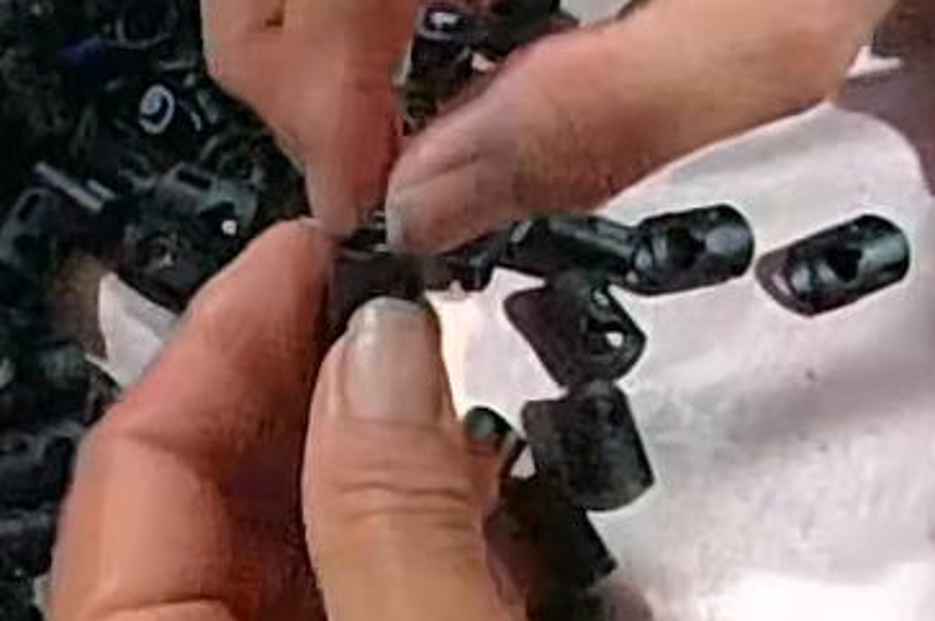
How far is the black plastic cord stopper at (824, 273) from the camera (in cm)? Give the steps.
Edge pixels: (767, 297), (908, 237)
Real size ≈ 2.9 cm
Size in pixels = √((908 − 767)² + (297 − 237)²) = 153 px
Focal length ≈ 1470 px
Distance = focal length × real size ÷ size in pixels = 1470 × 2.9 ÷ 153 = 27.9 cm
